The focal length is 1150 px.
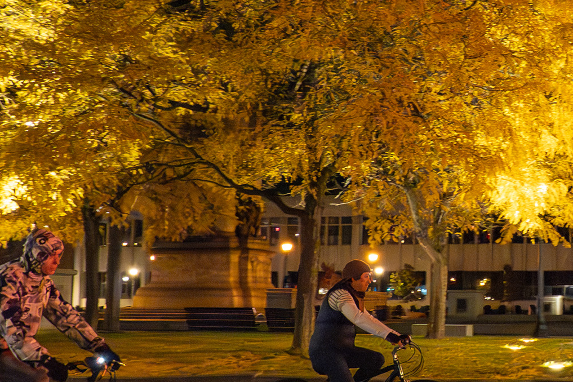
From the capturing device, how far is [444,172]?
1866 cm

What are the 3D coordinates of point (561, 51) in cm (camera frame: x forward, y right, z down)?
(1748, 427, -217)

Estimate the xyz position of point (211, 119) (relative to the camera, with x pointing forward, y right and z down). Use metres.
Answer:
(19.95, -1.28, -1.24)

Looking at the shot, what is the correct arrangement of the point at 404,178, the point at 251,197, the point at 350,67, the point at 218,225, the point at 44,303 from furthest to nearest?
the point at 218,225 → the point at 251,197 → the point at 404,178 → the point at 350,67 → the point at 44,303

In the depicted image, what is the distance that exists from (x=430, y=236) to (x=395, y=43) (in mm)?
8294

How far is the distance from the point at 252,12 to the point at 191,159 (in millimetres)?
3703

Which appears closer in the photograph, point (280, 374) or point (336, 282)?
point (336, 282)

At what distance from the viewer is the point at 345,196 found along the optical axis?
71.2 ft

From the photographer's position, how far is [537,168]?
63.7ft

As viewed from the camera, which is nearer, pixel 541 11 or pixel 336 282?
pixel 336 282

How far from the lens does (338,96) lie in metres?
18.0

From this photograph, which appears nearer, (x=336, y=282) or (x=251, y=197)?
(x=336, y=282)

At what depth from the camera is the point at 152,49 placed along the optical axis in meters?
18.0

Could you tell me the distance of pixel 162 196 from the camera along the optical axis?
30235 mm

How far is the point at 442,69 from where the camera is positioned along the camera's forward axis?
53.0 ft

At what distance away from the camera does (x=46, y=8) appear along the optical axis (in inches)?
792

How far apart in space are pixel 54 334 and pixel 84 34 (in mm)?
15119

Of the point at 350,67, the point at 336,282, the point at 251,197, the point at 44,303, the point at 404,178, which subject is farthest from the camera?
the point at 251,197

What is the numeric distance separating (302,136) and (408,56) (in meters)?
2.33

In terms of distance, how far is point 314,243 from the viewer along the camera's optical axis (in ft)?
68.1

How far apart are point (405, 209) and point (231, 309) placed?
1144cm

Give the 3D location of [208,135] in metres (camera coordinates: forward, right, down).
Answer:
(20.96, -1.39, -1.01)

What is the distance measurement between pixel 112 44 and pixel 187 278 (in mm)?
21451
